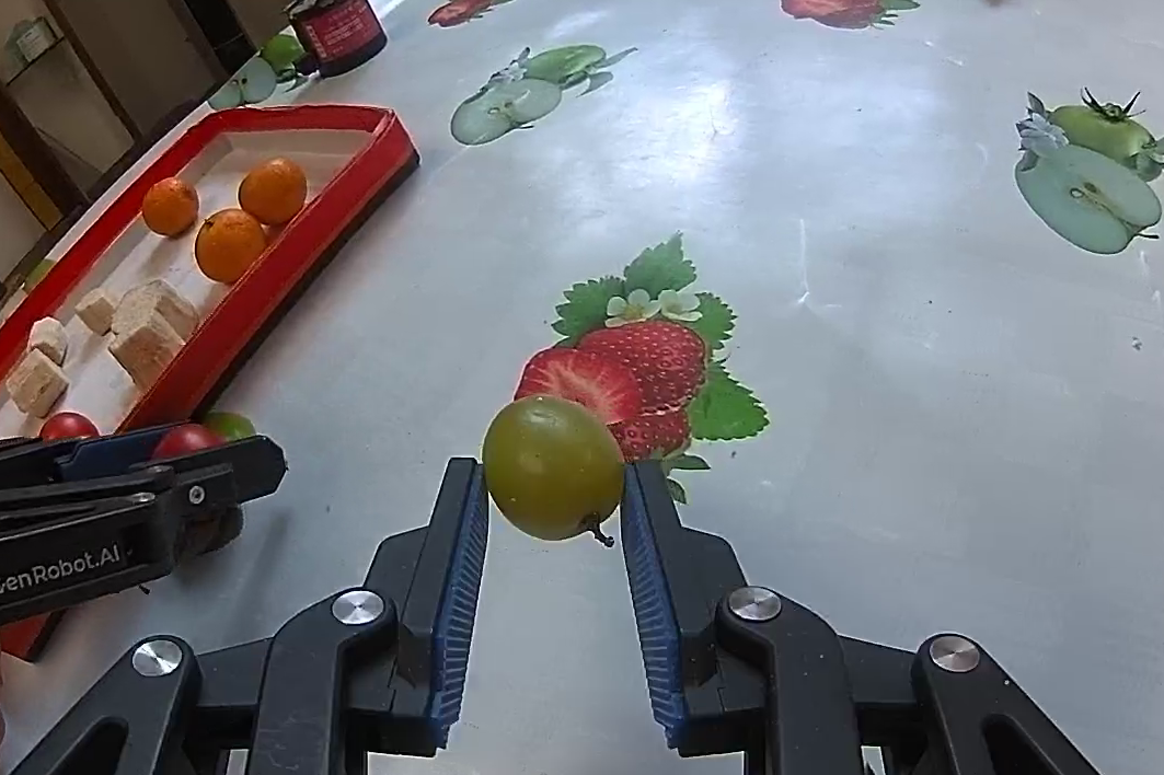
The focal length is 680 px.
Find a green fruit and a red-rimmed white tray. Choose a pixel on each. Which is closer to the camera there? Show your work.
Green fruit: at (552, 462), depth ~ 11.4 cm
Red-rimmed white tray: at (114, 250), depth ~ 36.5 cm
Depths: 11.4 < 36.5
Closer to the camera: green fruit
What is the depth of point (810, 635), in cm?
7.1
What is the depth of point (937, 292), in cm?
17.8
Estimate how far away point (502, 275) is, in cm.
24.4
